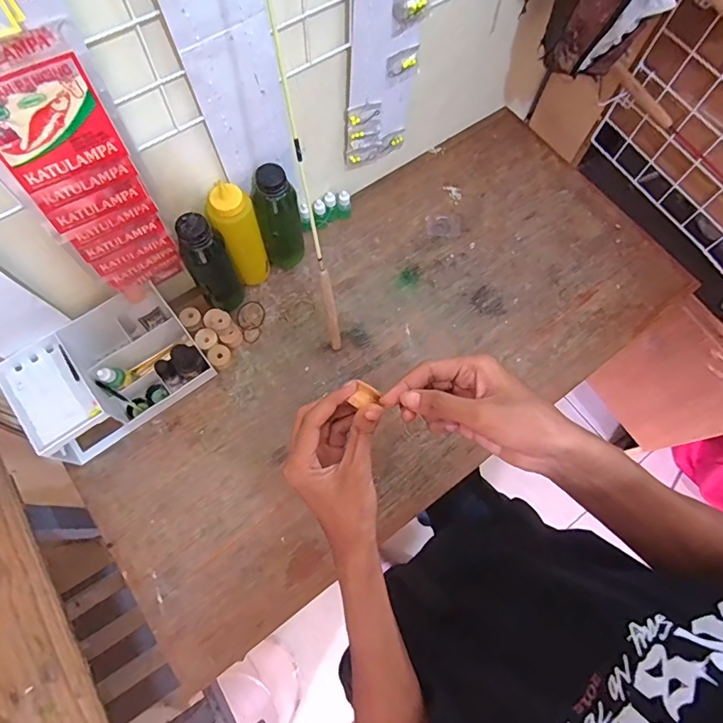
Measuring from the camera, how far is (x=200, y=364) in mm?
680

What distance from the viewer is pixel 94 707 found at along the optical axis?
50.4 cm

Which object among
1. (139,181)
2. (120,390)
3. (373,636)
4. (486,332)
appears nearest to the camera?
(373,636)

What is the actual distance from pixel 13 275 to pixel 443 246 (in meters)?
0.613

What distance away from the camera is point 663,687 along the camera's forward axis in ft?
0.788

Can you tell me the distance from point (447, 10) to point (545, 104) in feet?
1.206

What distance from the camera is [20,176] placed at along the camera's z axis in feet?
1.415

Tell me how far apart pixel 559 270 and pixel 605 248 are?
94 mm

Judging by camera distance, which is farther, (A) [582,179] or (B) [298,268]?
(A) [582,179]

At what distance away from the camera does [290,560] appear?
625 millimetres

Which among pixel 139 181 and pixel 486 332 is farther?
pixel 486 332

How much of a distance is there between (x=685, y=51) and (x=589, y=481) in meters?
0.694

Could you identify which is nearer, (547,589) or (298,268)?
(547,589)

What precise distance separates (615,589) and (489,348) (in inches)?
18.26

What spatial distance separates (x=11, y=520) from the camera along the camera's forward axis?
564mm

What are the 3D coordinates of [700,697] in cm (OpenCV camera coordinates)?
(16.3, 16.2, 22.5)

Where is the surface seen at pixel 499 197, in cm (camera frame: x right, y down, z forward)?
(24.8, -29.5, 84.1)

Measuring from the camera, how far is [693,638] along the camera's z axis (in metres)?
0.258

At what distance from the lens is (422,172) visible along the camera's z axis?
2.815 feet

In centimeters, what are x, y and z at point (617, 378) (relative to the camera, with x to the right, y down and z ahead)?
(63.4, 4.3, 116.1)

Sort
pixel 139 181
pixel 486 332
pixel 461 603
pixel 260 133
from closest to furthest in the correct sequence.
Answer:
pixel 461 603, pixel 139 181, pixel 260 133, pixel 486 332

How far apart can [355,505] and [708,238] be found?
2.709 ft

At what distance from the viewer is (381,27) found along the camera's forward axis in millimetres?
552
